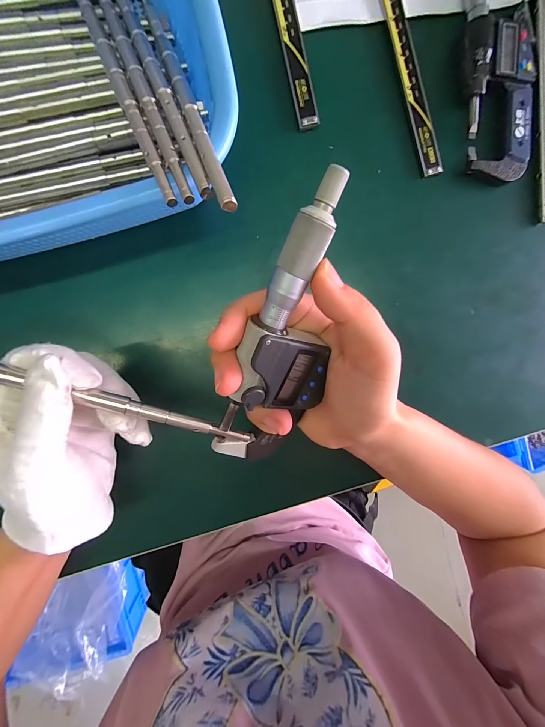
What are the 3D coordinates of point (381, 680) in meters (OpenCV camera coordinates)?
(0.062, 0.179, 0.167)

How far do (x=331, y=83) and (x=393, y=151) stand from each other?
0.07 meters

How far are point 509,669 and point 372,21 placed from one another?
437 mm

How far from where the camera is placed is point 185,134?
0.16 metres

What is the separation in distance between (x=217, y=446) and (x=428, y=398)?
19.1 centimetres

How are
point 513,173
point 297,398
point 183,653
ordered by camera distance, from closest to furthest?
point 297,398 < point 183,653 < point 513,173

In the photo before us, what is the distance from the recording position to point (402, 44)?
8.89 inches

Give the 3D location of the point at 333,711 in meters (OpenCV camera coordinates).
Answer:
(0.033, 0.186, 0.158)

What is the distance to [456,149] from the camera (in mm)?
237

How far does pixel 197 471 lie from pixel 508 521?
0.819 feet

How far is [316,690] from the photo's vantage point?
172 mm

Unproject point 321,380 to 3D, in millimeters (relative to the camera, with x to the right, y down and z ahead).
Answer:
(27, 9, 164)

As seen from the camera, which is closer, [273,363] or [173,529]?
[273,363]

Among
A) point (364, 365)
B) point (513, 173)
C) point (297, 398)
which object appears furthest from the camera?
point (513, 173)

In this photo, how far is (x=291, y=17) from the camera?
21.9 centimetres

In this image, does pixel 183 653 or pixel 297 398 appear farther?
pixel 183 653

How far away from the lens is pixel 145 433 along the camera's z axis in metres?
0.18

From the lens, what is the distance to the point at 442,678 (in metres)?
0.17

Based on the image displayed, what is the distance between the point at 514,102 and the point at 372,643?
403 millimetres

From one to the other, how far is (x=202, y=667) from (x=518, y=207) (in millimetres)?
426

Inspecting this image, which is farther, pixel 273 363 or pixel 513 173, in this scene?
pixel 513 173

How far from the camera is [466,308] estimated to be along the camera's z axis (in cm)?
25.3

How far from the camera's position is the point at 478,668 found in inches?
6.55
